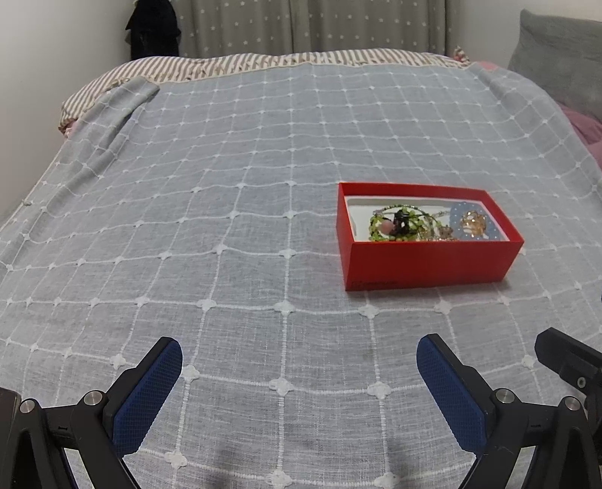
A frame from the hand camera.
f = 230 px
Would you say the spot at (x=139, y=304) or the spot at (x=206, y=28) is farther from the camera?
The spot at (x=206, y=28)
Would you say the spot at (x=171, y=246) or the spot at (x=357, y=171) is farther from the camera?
The spot at (x=357, y=171)
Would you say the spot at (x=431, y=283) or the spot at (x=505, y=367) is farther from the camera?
The spot at (x=431, y=283)
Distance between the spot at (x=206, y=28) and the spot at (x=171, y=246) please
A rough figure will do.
2544 millimetres
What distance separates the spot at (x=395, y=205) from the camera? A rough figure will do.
267 millimetres
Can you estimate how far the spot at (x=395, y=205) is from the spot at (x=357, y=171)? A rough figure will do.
161 millimetres
